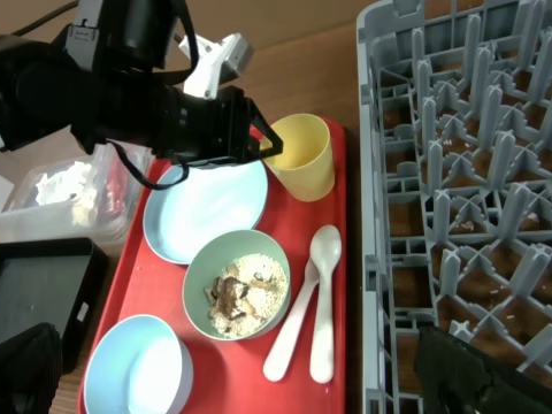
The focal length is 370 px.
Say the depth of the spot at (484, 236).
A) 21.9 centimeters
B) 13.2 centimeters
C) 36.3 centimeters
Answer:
C
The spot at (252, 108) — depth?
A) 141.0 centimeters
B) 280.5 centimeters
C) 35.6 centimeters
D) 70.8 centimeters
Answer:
C
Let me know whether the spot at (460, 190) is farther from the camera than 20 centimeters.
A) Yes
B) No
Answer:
A
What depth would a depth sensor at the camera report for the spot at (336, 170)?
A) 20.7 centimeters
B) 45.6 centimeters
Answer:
B
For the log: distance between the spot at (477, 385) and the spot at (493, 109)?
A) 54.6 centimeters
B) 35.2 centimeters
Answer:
B
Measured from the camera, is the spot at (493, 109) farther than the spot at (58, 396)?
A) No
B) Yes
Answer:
A
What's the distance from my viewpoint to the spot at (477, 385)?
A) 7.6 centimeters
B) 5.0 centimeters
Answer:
A
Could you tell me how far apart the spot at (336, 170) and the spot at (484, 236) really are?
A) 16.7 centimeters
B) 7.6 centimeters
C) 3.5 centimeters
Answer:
A
